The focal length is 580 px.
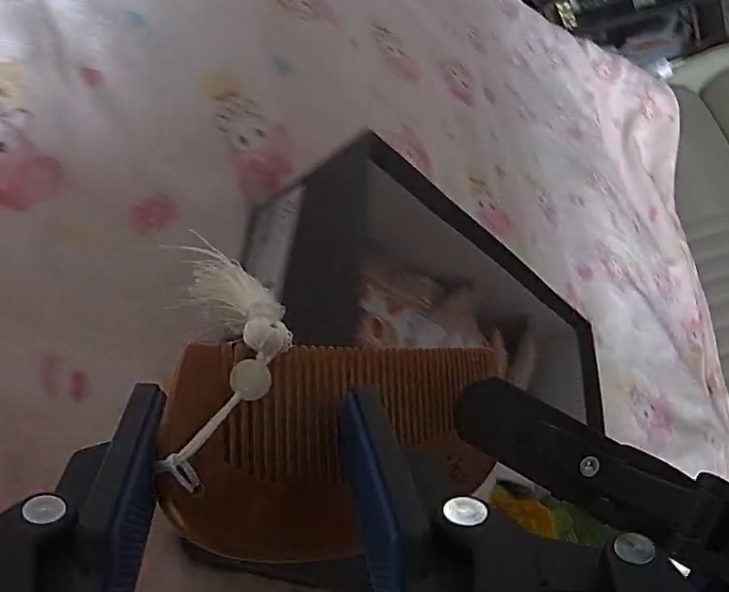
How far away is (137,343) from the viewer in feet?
0.91

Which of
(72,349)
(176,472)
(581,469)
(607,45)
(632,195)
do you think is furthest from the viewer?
(607,45)

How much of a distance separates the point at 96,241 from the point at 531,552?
26.6 centimetres

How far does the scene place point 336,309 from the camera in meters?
0.28

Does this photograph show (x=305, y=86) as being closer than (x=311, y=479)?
No

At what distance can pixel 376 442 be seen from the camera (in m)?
0.10

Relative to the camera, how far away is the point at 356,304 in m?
0.27

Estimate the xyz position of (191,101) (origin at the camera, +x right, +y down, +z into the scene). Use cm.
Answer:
(-11.3, -13.1, 36.3)

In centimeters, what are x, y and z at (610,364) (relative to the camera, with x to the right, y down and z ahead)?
(32.4, 9.1, 70.8)

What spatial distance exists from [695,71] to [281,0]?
1.34 m

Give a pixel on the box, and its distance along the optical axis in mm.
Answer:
[331, 243], 314 mm

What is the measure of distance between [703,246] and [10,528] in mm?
1283

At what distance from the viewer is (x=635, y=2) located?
1832mm

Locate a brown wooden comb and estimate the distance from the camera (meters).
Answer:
(303,441), 0.119 meters

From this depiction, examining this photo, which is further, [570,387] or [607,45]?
[607,45]

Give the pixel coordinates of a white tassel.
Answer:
(232, 290)

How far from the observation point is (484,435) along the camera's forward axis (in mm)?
150

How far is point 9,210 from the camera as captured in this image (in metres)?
0.24

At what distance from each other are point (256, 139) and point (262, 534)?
33.4 cm

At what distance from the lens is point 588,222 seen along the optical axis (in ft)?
2.84
